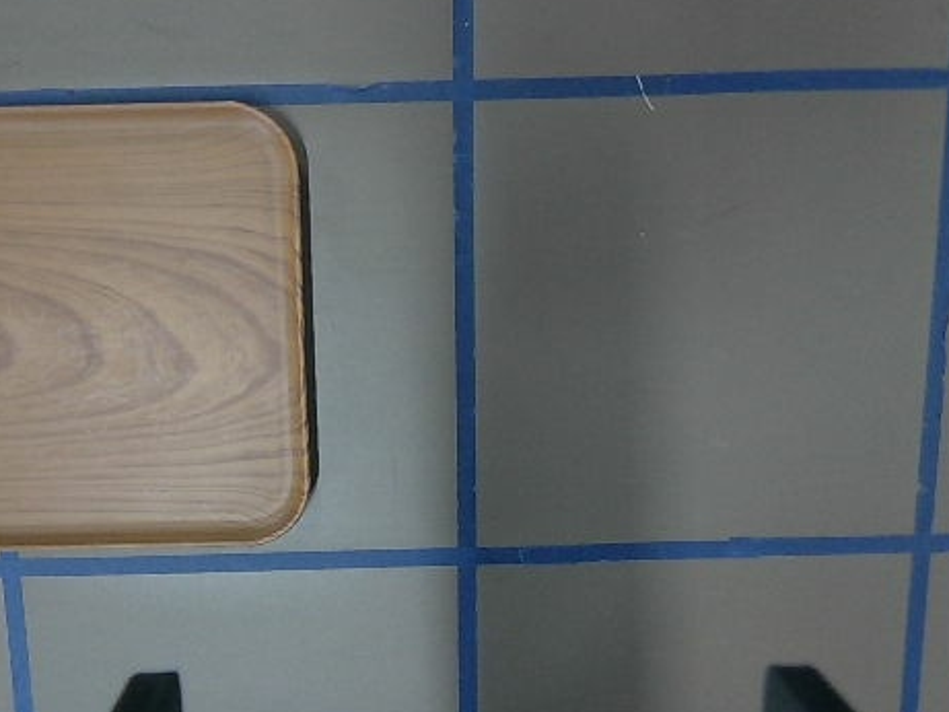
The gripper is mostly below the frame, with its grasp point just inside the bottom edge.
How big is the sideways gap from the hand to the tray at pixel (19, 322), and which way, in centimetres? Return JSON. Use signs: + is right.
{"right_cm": -20.3}
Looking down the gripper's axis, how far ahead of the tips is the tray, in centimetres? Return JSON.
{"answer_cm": 32.5}
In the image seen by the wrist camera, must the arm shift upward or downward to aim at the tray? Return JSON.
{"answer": "up"}
